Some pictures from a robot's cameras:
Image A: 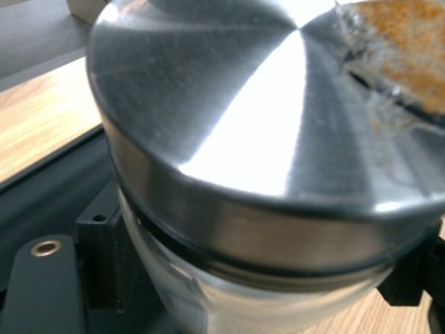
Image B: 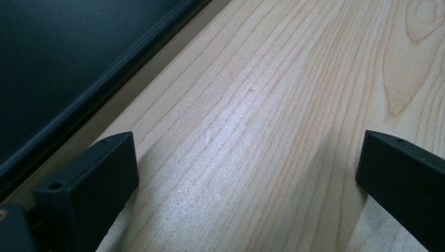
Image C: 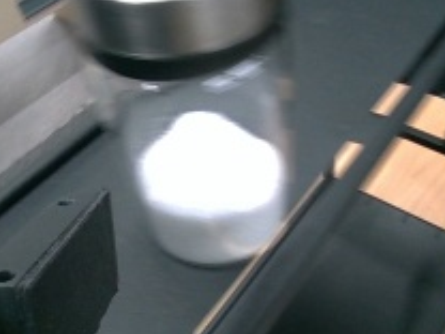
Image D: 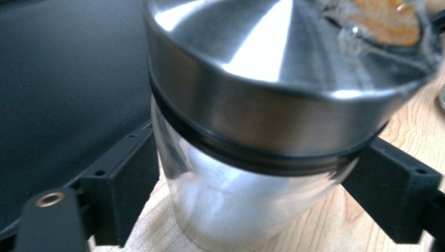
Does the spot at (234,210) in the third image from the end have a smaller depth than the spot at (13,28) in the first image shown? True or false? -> true
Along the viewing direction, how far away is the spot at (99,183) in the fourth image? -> 2.5 inches
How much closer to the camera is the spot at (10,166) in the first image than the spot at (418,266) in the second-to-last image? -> 8.7 inches
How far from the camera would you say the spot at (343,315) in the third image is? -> 19.6 inches
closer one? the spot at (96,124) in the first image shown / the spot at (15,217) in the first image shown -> the spot at (15,217) in the first image shown
